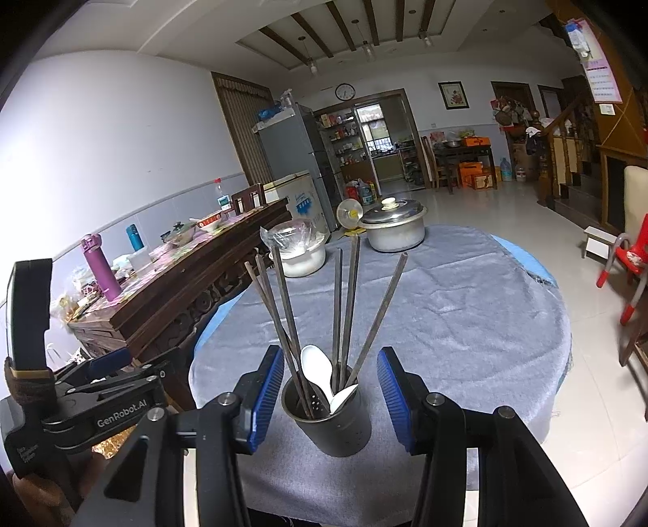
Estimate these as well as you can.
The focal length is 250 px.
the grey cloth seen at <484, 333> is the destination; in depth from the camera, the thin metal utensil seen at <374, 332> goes farther
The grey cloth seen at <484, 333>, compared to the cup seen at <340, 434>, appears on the right side in the image.
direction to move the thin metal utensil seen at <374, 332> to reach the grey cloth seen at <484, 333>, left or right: right
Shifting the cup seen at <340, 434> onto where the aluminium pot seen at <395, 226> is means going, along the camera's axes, 0.168 m to the right, 0.317 m up and 0.423 m forward.
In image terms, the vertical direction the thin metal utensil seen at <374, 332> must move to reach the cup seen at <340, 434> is down.
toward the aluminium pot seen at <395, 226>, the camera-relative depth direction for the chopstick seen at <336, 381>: farther
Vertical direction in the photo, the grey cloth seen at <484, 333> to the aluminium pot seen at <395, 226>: up.
